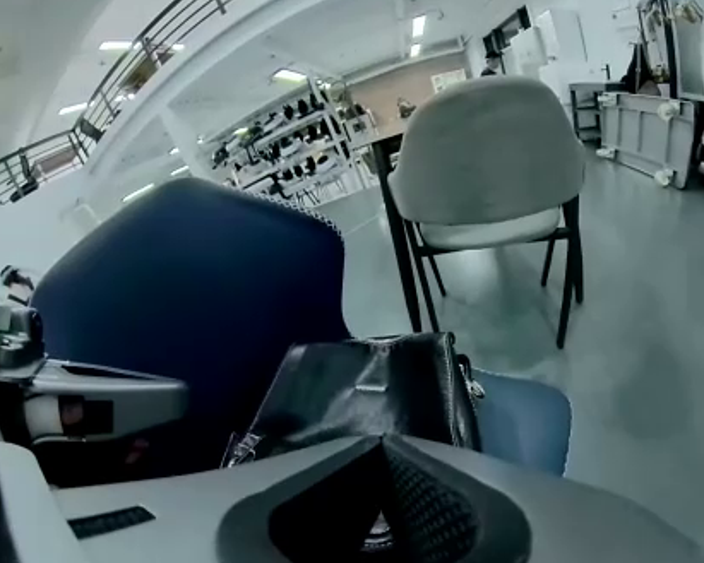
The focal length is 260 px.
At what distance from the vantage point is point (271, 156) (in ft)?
10.668

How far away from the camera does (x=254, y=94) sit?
4039mm

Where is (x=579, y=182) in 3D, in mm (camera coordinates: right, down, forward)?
(472, -226, 414)

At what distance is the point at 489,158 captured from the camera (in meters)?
0.385

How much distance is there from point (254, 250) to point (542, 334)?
2.990 ft

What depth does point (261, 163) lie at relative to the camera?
326.1 cm

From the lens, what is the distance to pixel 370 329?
1148 millimetres

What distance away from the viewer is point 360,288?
4.774 ft

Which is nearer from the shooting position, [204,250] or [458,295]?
[204,250]

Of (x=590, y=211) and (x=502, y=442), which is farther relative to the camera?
(x=590, y=211)

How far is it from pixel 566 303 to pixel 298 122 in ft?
11.132

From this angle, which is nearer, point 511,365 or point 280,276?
point 280,276

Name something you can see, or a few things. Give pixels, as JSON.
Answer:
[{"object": "bag", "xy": [357, 391]}]

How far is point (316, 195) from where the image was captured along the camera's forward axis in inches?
139.41

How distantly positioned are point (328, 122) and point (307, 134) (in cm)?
39.1

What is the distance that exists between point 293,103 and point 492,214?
3.610 metres

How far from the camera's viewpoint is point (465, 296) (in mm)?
1055

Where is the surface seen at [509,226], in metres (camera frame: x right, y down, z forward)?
(0.399, -0.149, 0.588)
